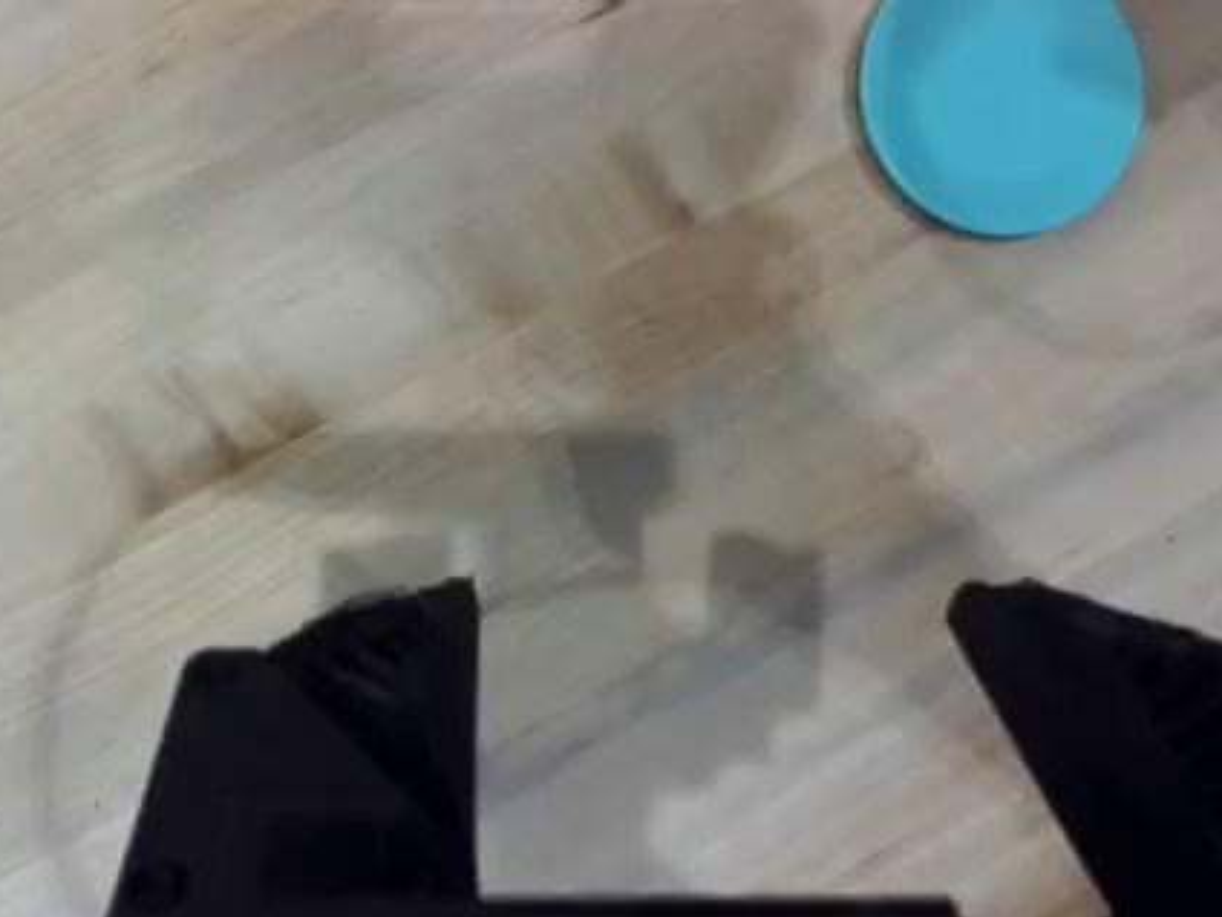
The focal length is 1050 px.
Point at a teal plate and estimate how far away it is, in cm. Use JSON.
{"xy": [1001, 87], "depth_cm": 41.3}
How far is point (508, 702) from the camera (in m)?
0.399
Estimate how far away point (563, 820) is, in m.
0.400
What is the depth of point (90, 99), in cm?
39.0
